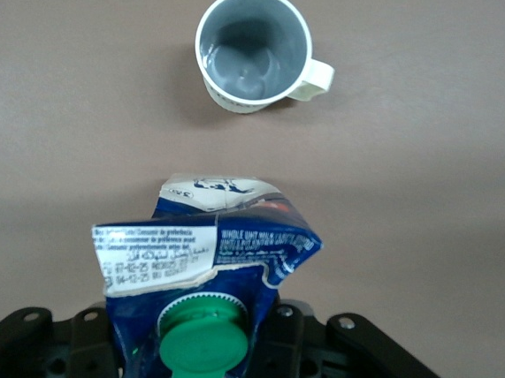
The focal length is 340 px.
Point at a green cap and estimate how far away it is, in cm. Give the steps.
Pixel: (201, 329)
Endpoints: (161, 336), (245, 336)
Apparent span = 245 − 161 = 84 px
Real span ≈ 2.6 cm
Depth = focal length × real span / apparent span = 340 × 2.6 / 84 = 10.5 cm
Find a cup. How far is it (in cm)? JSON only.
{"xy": [252, 41], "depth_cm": 32.1}
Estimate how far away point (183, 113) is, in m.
0.33
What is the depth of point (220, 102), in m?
0.31
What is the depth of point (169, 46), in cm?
32.9
